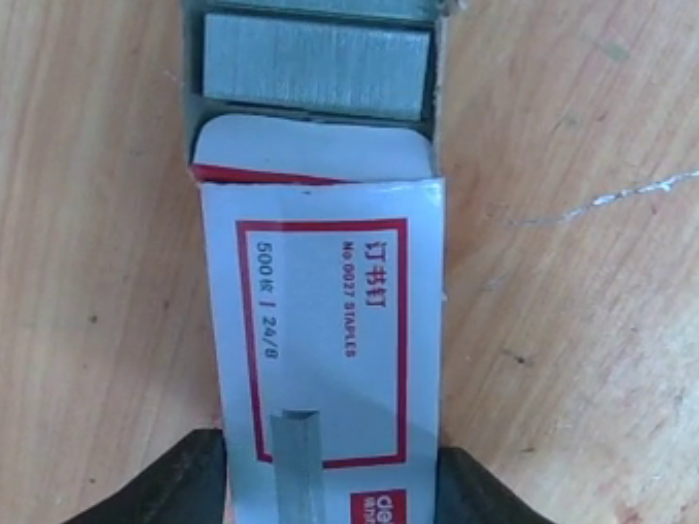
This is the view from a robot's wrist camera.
sensor-to-box at (322, 265) distance: 125 mm
the red-framed label at (328, 357) depth: 129 mm
range to the staples at (318, 69): 124 mm
the surface at (355, 364) depth from viewpoint: 130 mm
the surface at (289, 29) / the surface at (73, 436) distance: 90 mm
distance between the red-framed label at (328, 357) and the surface at (355, 364): 4 mm
estimated 3D distance, the box at (322, 265) to the staples at (318, 69): 29 mm
est. distance the surface at (302, 244) to the surface at (683, 205): 61 mm
